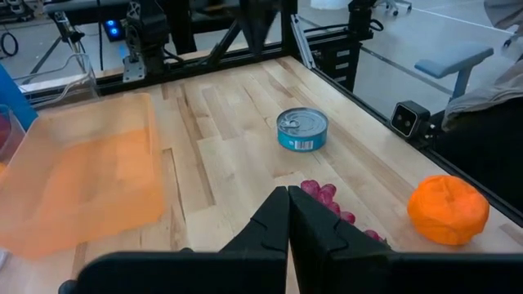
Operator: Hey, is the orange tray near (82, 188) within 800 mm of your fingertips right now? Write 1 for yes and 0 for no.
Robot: 1
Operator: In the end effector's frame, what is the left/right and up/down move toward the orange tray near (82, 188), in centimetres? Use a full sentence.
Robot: The in-plane displacement from the gripper axis to the orange tray near (82, 188) amounts to 28.7 cm left and 13.6 cm down.
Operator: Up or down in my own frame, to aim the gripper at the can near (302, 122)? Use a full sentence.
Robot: For pointing at the can near (302, 122), the required vertical shift in the gripper frame is down.
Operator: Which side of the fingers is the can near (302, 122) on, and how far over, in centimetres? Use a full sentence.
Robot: The side-to-side move that centers the gripper on the can near (302, 122) is 5.3 cm right.
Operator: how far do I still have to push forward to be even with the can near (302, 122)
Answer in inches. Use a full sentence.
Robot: Only counting the approach direction, the can near (302, 122) is forward of the fingertip plane by 13.1 in.
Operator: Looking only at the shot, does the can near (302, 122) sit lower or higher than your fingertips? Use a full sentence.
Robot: In the shot, the can near (302, 122) appears higher than the fingertips.
